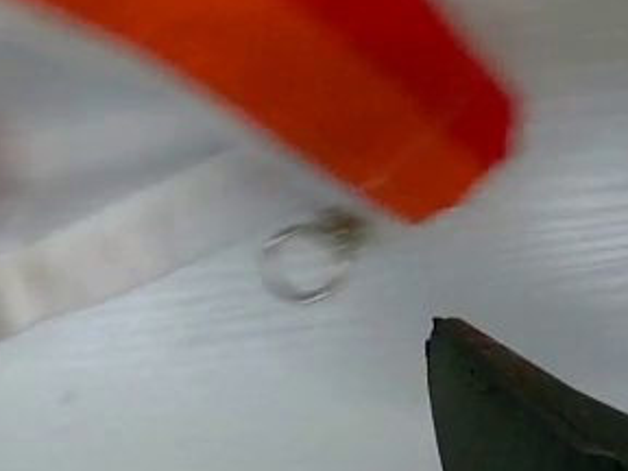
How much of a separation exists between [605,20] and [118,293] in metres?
0.139

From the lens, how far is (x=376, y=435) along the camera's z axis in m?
0.241

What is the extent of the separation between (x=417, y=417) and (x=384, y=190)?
0.066m

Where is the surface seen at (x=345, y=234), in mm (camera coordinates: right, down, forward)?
(8, 0, 221)

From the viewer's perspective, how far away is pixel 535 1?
19.9 cm

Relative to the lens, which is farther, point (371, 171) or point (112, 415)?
point (112, 415)

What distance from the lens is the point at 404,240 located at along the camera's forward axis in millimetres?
221

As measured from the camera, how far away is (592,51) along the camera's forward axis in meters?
0.203

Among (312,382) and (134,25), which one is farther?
(312,382)

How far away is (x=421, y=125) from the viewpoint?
208mm

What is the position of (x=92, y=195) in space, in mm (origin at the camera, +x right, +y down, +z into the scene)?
(-58, -11, 221)

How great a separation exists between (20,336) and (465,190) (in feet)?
0.422

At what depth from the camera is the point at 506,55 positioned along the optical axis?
8.03 inches

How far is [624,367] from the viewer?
230 mm

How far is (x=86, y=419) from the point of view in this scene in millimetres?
245

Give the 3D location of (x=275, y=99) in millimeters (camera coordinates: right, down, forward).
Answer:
(-9, -33, 205)

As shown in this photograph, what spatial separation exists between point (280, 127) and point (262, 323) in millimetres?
55

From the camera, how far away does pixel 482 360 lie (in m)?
0.123

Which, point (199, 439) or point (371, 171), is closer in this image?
point (371, 171)

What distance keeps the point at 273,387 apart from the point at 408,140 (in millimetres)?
78

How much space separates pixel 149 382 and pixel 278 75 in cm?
9.5
